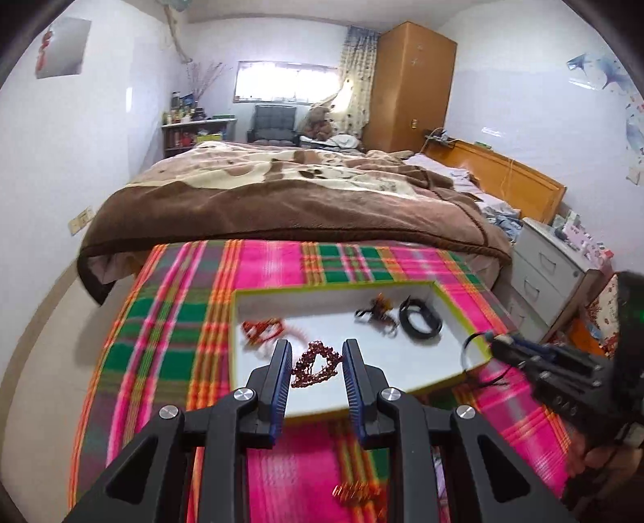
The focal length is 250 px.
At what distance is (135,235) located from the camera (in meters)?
0.578

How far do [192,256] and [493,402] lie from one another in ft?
1.552

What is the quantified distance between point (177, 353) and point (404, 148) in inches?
94.42

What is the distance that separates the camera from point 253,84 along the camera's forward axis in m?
2.275

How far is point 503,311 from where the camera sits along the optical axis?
1.182 ft

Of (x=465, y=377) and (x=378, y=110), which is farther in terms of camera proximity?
(x=378, y=110)

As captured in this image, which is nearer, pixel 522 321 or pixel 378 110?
pixel 522 321

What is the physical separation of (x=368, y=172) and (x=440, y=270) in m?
0.881

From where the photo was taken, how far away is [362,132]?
2647mm

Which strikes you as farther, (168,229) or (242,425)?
(168,229)

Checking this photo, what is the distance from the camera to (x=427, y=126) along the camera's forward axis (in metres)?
1.999

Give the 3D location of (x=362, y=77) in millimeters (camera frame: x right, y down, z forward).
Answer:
(464, -2127, 2262)

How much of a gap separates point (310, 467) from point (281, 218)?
25.38 inches

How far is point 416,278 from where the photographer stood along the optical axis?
0.402m

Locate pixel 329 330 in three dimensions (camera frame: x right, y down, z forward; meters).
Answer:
(0.009, 0.079, 0.279)

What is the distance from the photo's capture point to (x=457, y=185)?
56.04 inches

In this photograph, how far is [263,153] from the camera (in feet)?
4.243

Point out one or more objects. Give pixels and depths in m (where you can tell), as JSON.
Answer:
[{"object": "red-gold ornament", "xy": [354, 491], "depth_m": 0.130}, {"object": "red-gold beaded hairpiece", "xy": [317, 363]}, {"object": "yellow-rimmed white tray", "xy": [234, 323], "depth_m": 0.244}]
